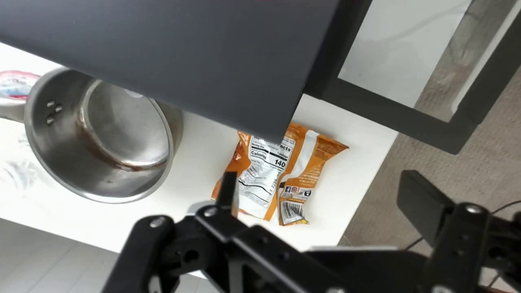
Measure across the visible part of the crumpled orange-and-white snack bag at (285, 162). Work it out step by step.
Real size ≈ 12.7 cm
Opposite edges: (266, 220), (298, 124)
Size in pixels = √((298 - 266)² + (220 - 124)²) = 101 px
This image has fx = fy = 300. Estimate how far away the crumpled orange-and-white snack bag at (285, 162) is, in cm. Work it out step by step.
Distance from the camera = focal length · real size / size in pixels = 300 · 12.7 / 101 = 37.7 cm
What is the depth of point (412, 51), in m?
0.29
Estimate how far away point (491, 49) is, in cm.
27.7
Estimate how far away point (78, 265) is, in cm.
85.9
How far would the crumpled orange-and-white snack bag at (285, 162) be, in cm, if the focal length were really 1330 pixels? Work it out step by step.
Distance from the camera = focal length · real size / size in pixels = 1330 · 12.7 / 101 = 167.2 cm
